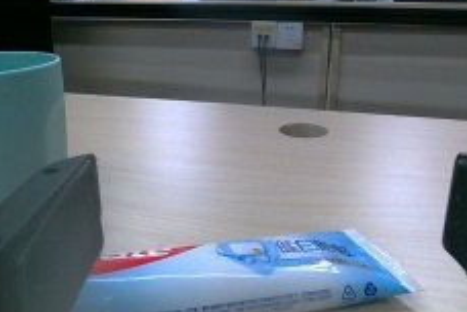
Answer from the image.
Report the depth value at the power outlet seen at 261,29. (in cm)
The power outlet seen at 261,29 sits about 144.0 cm away.
